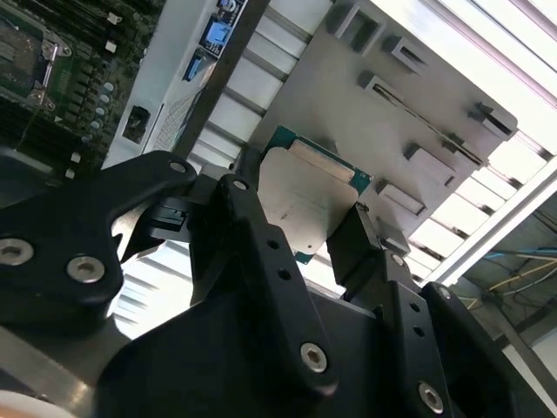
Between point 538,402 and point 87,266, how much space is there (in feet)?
0.352

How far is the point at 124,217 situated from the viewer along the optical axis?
8.2 cm

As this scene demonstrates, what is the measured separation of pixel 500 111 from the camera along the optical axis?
0.326 meters

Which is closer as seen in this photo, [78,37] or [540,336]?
[78,37]

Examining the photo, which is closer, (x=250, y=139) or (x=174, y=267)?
(x=250, y=139)

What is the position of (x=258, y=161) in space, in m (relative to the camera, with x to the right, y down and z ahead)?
(-0.007, -0.018, 0.135)

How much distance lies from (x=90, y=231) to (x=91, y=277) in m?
0.013

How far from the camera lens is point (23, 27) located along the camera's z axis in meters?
0.290

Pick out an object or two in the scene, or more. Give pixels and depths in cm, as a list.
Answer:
- cpu (306,198): 14.0 cm

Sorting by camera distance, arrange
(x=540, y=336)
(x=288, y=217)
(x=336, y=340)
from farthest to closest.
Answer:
(x=540, y=336) → (x=288, y=217) → (x=336, y=340)

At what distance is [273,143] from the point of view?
13.2 centimetres

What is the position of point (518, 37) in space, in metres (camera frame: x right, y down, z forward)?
(0.219, -0.154, 0.309)

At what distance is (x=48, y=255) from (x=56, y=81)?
323mm

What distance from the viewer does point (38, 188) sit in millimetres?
325

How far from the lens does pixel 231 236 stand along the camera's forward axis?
0.092 m

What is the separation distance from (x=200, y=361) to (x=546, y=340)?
62.31 inches

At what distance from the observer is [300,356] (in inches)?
2.38

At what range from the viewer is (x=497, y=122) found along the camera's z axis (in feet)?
1.066
